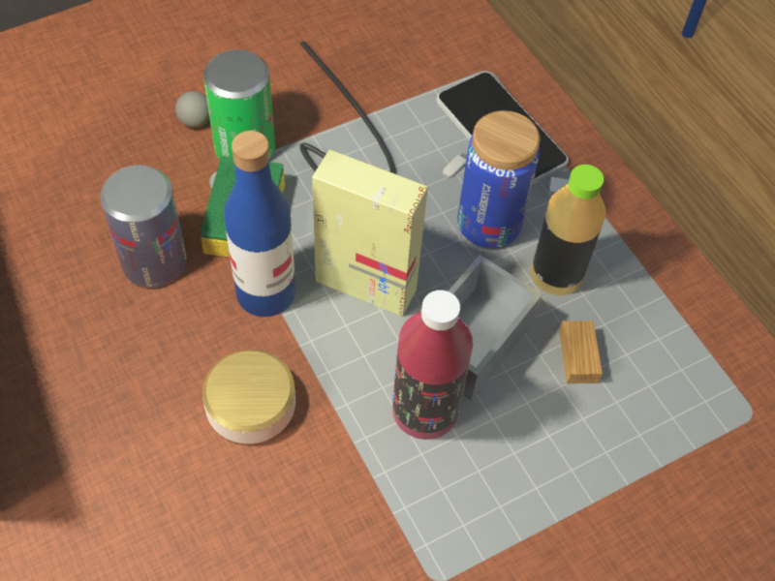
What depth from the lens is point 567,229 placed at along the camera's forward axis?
1016mm

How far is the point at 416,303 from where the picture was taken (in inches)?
43.23

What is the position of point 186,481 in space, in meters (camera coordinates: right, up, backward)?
(-0.183, -0.174, -0.989)

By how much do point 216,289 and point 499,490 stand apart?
347 millimetres

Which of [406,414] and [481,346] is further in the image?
[481,346]

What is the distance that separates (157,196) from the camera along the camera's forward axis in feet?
3.302

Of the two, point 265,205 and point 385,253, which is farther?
point 385,253

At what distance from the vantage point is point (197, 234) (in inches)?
44.60

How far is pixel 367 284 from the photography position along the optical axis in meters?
1.067

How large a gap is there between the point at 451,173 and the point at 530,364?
24.1 centimetres

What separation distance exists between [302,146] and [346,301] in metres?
0.201

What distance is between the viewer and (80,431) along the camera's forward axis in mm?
1011

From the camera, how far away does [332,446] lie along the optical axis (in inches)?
39.85

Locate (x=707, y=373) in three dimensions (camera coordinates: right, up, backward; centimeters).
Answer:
(31.5, -8.1, -106.8)

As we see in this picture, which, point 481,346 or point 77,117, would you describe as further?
point 77,117

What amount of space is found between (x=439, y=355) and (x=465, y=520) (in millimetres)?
176

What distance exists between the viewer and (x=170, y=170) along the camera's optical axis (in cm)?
117.6

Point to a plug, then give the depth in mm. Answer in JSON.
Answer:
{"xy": [454, 166], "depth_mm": 1187}
